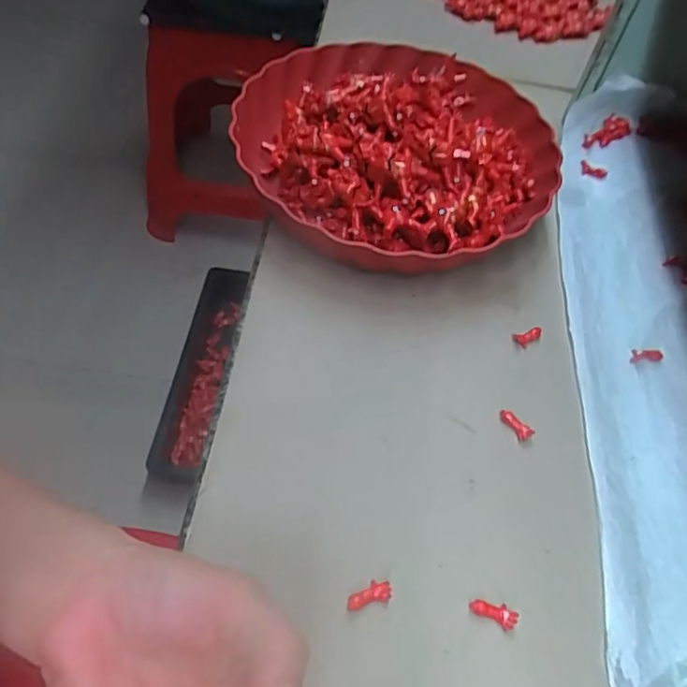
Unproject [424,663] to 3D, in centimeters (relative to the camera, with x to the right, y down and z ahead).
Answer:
(3.9, 15.5, 29.8)

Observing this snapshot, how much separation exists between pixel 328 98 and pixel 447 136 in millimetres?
116

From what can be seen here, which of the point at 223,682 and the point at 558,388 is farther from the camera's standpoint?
the point at 558,388

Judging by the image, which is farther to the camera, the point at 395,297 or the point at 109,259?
the point at 109,259

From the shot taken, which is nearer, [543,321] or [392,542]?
[392,542]

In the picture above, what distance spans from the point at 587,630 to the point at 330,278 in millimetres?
260

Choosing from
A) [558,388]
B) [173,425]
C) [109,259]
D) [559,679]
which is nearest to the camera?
[559,679]

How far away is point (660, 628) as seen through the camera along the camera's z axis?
307 millimetres

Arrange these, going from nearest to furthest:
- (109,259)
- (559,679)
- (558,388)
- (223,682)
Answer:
(223,682), (559,679), (558,388), (109,259)

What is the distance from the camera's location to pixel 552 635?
313mm

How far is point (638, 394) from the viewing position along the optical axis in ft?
1.247

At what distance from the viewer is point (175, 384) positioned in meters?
1.153

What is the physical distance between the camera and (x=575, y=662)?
0.305m

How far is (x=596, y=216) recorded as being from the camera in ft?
1.558

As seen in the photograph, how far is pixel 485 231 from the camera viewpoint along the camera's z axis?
41.9cm

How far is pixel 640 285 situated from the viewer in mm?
433

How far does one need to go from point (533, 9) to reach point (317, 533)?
591 mm

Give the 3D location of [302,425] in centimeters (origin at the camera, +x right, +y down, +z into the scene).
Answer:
(-2.4, 4.9, 36.5)

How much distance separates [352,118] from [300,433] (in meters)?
0.216

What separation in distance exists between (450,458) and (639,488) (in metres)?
0.106

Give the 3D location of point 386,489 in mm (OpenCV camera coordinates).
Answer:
(24, 83, 347)

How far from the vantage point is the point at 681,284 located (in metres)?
0.434

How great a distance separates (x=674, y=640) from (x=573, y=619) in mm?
47
